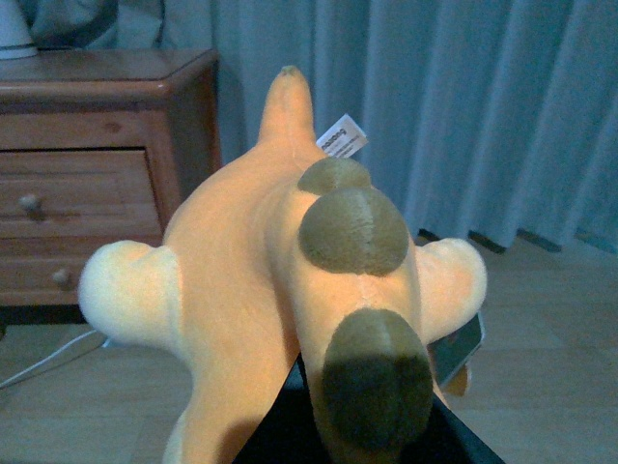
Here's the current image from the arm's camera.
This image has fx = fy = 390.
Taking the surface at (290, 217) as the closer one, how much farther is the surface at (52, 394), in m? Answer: approximately 0.614 m
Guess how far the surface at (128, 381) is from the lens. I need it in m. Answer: approximately 0.717 m
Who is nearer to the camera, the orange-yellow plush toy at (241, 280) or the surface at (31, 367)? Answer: the orange-yellow plush toy at (241, 280)
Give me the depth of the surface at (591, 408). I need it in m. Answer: approximately 0.669 m
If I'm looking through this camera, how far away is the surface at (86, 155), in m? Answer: approximately 0.584 m
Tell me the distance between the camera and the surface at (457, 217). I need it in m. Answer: approximately 1.015 m
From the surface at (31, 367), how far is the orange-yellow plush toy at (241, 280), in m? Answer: approximately 0.834 m
